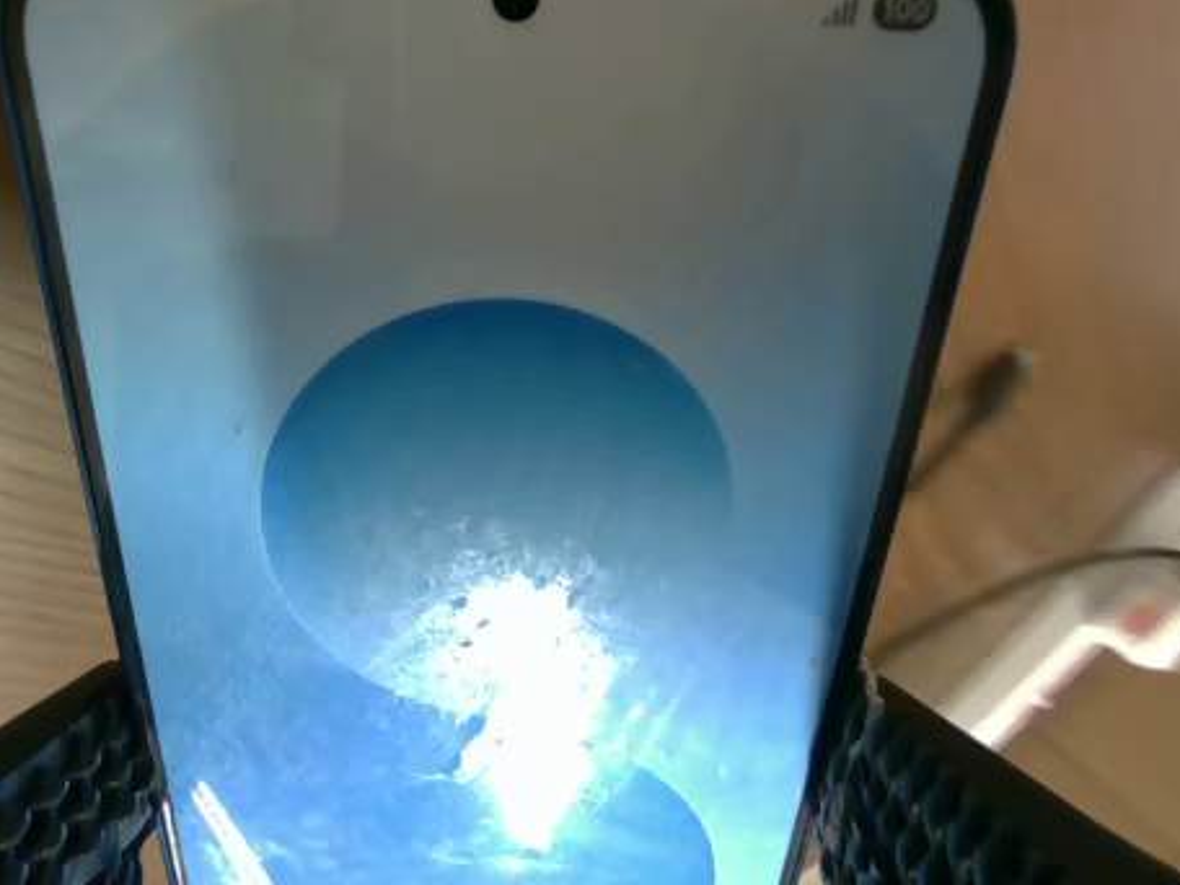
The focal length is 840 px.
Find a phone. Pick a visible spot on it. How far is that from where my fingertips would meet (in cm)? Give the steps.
Where the fingertips would meet: pixel (492, 717), depth ≈ 9.5 cm
Phone: pixel (503, 221), depth ≈ 7.0 cm
Ahead = object depth - fingertip depth = 7.0 - 9.5 = -2.5 cm
Right of the fingertips ≈ 0.1 cm
Down from the fingertips ≈ -5.0 cm
Distance = √(ahead² + right² + down²) = √((-2.5)² + 0.1² + (-5.0)²) = 5.6 cm
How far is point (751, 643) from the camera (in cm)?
8.6
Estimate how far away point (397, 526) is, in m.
0.08
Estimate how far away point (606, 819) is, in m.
0.10
